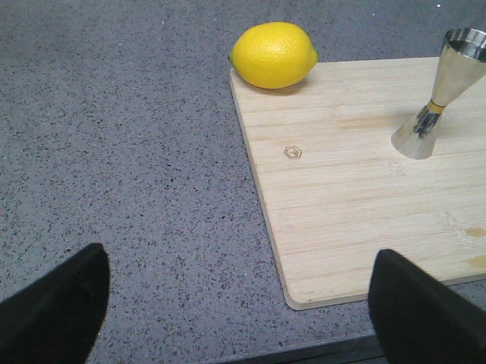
So how far away from us is the yellow lemon in this picture, in cm? Tell me briefly.

Estimated at 36.8 centimetres.

So how far away from us is the jigger in this picture, in cm? Tell me briefly.

Estimated at 29.0 centimetres.

The yellow lemon on the left side of the tool? (yes/no)

no

Find the gripper displacement, left-right and up-down in the camera view, that aligns it with the jigger. (in cm) Tell me briefly.

About 17.0 centimetres right and 4.1 centimetres up.

wrist cam: the yellow lemon above or below the jaws' center line, how far
(in cm) Answer in a sentence.

Move 4.6 centimetres up.

